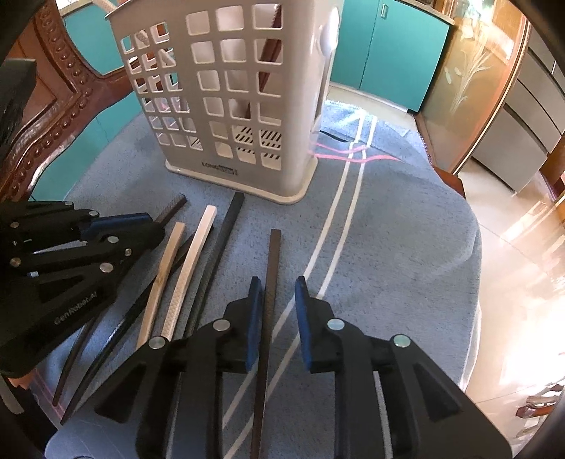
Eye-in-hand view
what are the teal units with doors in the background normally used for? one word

Storage

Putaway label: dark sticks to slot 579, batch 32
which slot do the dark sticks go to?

Slot 579

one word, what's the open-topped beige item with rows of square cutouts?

Basket

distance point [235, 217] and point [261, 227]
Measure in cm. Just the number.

2.0

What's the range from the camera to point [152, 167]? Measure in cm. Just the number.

17.9

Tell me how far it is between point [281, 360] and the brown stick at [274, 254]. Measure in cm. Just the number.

6.6

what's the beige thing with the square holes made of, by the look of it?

It looks like it's made of molded plastic.

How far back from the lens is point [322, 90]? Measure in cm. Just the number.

11.8

